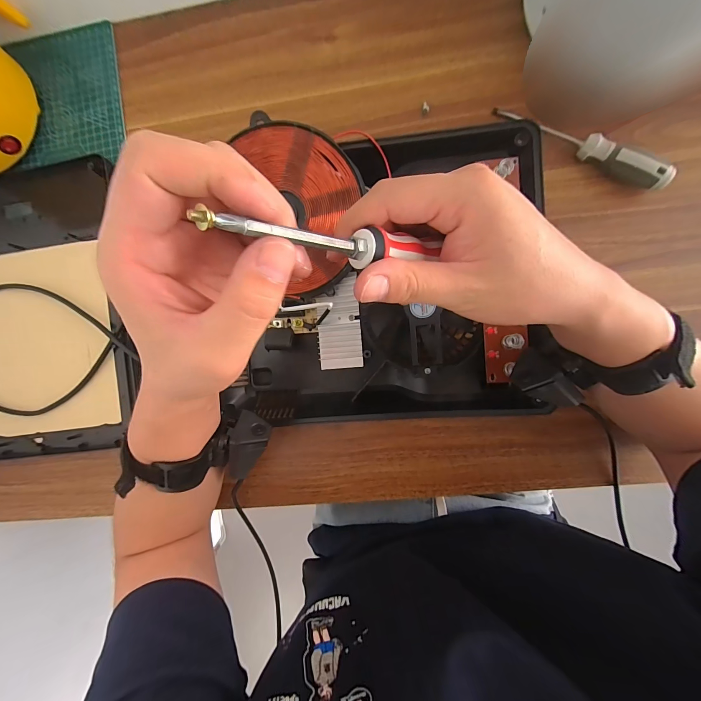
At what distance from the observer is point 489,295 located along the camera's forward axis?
0.162m

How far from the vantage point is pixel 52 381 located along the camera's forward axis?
1.326 ft

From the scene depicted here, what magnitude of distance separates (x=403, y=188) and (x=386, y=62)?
12.87 inches

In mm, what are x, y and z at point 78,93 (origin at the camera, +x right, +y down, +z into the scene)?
(-335, -317, 388)

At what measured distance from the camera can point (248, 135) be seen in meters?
0.290

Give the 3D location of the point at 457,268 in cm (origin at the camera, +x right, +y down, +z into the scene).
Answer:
(5.4, -4.2, 16.0)

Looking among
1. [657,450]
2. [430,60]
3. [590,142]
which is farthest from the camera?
[430,60]

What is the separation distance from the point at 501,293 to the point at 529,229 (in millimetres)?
32

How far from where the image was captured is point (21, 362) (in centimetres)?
39.9

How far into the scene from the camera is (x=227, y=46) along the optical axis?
1.228ft

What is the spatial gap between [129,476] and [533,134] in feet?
1.458

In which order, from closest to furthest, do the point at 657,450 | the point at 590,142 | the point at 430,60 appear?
the point at 657,450 → the point at 590,142 → the point at 430,60

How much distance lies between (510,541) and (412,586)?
102 mm

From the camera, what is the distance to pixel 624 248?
336mm

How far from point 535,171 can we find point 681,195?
178mm

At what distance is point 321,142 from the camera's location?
11.46 inches

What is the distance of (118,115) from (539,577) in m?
0.653

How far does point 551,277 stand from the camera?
157 millimetres

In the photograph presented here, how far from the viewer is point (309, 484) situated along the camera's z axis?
0.365m

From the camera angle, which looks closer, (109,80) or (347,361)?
(347,361)

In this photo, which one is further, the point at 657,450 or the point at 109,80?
the point at 109,80

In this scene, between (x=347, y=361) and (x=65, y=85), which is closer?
(x=347, y=361)

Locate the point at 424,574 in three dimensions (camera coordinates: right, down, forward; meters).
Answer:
(0.065, 0.197, 0.276)
